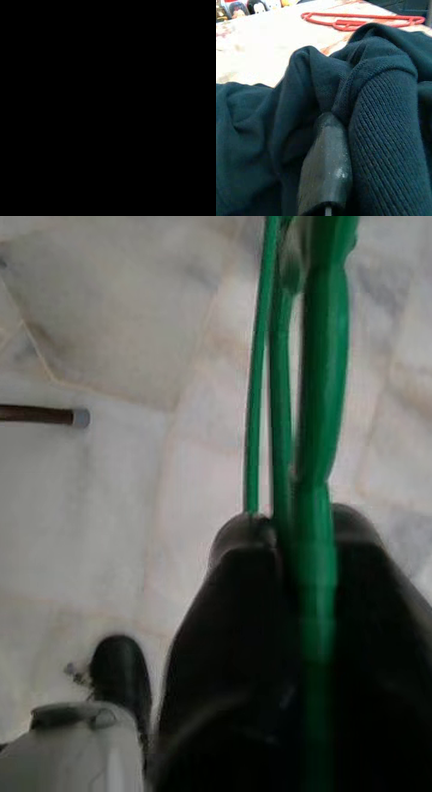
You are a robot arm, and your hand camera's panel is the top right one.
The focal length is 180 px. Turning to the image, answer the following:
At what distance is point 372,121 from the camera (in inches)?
2.14

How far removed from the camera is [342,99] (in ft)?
0.221

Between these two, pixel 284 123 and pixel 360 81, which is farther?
pixel 284 123

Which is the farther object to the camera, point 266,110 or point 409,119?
point 266,110

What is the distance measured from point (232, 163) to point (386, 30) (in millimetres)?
122

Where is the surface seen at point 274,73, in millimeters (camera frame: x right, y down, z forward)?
(-82, -57, 303)

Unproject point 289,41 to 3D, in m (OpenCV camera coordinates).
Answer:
(-0.074, -0.142, 0.392)

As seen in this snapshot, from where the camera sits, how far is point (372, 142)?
0.053 metres

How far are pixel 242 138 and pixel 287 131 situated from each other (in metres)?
0.028

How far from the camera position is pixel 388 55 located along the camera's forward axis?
0.079 metres

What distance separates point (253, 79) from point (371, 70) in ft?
0.889

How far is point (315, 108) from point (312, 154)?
3.6 centimetres

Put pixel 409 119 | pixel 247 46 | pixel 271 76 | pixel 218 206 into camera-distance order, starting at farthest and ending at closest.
1. pixel 247 46
2. pixel 271 76
3. pixel 218 206
4. pixel 409 119

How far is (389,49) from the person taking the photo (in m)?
0.081

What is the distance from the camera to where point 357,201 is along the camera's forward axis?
2.06 inches

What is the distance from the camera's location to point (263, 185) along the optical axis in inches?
3.77

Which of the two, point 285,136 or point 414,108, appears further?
point 285,136

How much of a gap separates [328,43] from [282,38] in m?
0.118

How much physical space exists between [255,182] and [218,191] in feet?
0.053

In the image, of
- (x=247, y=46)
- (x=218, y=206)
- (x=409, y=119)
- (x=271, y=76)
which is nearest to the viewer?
(x=409, y=119)

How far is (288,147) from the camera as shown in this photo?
95 millimetres

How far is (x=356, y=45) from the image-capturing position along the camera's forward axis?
0.332ft

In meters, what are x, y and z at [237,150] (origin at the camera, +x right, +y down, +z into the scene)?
(-0.046, 0.023, 0.097)
